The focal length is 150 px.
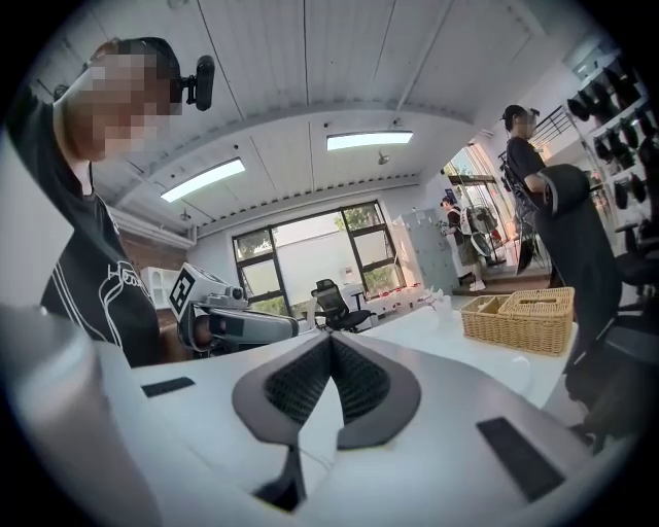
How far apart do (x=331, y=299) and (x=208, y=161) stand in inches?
109.23

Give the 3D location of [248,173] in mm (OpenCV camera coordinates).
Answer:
(-1362, -1374, 2151)

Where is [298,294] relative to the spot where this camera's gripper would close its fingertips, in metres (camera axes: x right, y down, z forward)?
(-0.753, 0.739, 3.178)

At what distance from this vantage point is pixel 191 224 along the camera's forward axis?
277.4 cm

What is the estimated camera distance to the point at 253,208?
3.150m

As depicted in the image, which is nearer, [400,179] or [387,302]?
[387,302]

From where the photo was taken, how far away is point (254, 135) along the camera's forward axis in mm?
1535

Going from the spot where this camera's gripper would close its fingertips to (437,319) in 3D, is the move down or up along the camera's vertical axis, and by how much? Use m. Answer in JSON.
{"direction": "down", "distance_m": 0.210}

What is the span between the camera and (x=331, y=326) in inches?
91.61

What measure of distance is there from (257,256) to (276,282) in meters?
0.744

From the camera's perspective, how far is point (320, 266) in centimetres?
342.5

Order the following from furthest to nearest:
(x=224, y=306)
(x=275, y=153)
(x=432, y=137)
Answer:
(x=432, y=137) → (x=275, y=153) → (x=224, y=306)

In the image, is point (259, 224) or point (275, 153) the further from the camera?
point (259, 224)

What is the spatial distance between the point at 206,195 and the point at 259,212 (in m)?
1.159

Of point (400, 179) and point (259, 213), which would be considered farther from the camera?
point (400, 179)

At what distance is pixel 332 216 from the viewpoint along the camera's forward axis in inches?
144.05

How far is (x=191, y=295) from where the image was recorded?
0.498ft

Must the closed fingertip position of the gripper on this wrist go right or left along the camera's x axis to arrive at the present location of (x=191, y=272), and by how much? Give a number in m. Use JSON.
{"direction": "left", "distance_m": 0.178}

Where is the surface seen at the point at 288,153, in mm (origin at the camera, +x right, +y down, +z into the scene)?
(-672, -1590, 2059)

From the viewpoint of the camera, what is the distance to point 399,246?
3.388 meters

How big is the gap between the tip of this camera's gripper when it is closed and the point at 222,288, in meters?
0.185

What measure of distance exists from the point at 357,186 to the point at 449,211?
6.643 ft

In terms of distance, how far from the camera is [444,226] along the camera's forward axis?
9.088 ft

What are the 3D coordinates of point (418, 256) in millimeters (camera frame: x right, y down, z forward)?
(1683, -33, 2845)

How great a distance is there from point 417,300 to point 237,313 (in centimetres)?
330.9

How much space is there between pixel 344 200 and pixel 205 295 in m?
3.640

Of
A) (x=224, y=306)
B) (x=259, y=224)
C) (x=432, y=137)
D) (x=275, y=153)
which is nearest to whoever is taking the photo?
(x=224, y=306)
